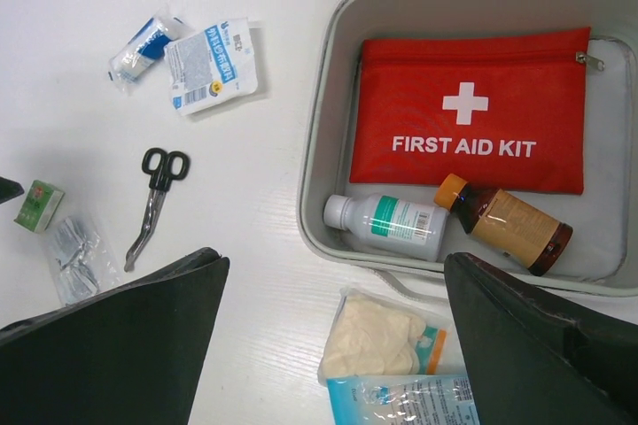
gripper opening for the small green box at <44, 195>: 1.5 inches
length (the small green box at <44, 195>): 2.3 inches
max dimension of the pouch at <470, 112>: 7.2 inches
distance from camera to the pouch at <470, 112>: 12.5 inches
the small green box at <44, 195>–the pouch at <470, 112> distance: 19.5 inches
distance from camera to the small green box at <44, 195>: 18.2 inches
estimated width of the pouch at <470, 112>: 5.0 inches
